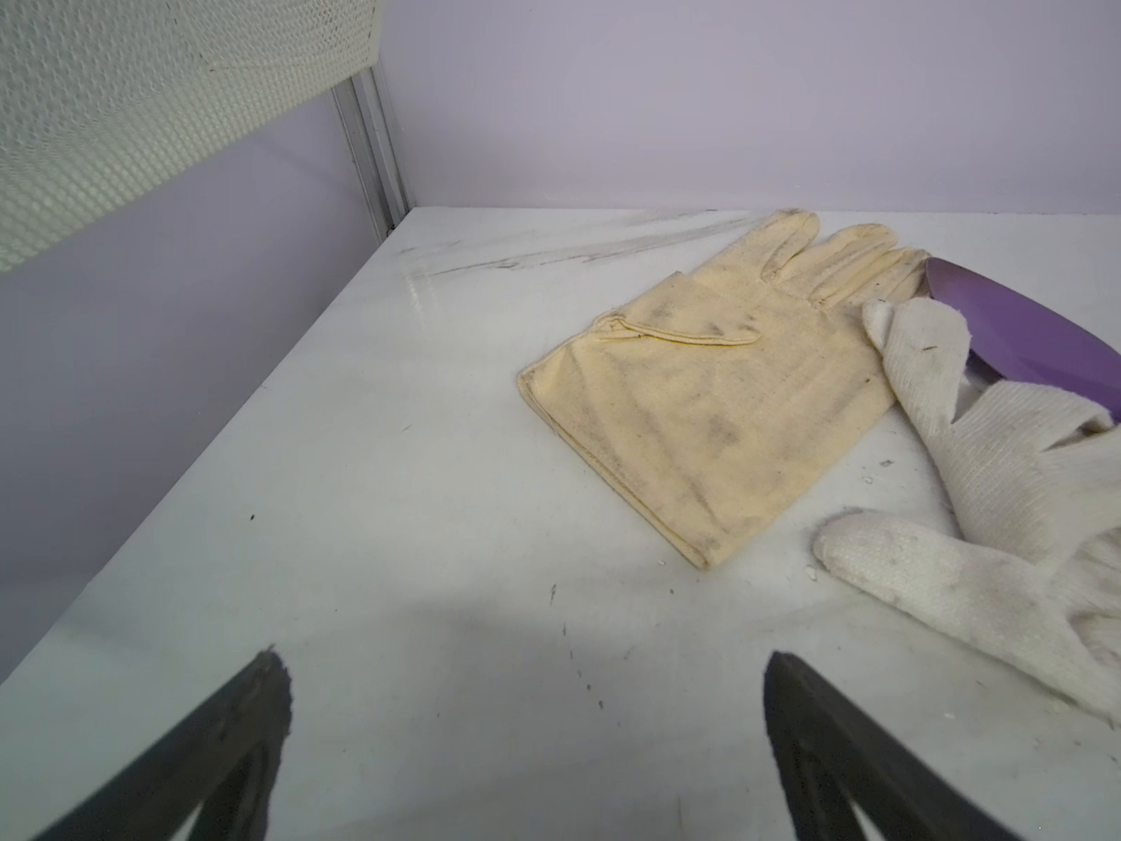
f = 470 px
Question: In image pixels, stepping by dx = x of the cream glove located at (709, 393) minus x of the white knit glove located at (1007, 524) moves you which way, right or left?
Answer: Left.

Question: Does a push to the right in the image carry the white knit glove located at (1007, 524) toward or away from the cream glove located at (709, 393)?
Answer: Away from.

